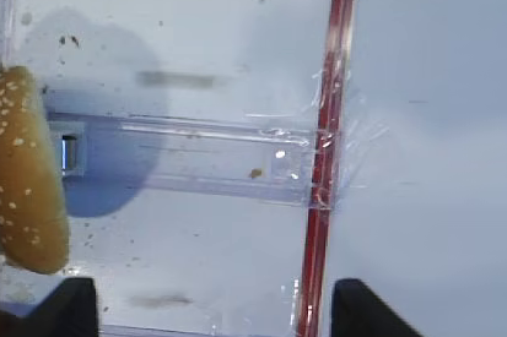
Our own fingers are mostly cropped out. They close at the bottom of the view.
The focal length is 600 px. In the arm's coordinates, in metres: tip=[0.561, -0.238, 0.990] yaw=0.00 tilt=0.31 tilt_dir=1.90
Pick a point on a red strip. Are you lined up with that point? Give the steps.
Red strip: at (339, 31)
Where the gripper would land: (249, 193)
Error right in the picture ≈ 0.042 m
Error up in the picture ≈ 0.080 m
Picture right, in the arm's axes = (cos(yaw), sin(yaw)) = (cos(0.00), sin(0.00)) = (1.000, 0.000)
Picture up, in the arm's axes = (-sin(yaw), cos(yaw)) = (0.000, 1.000)
Move = error right * picture right + error up * picture up = 0.042 * (1.000, 0.000) + 0.080 * (0.000, 1.000) = (0.042, 0.080) m
Goal = tip + move = (0.561, -0.238) + (0.042, 0.080) = (0.603, -0.158) m
Length of the move = sqrt(0.042^2 + 0.080^2) = 0.090 m
Lined up (within 0.02 m)? 0.090 >= 0.02, so no
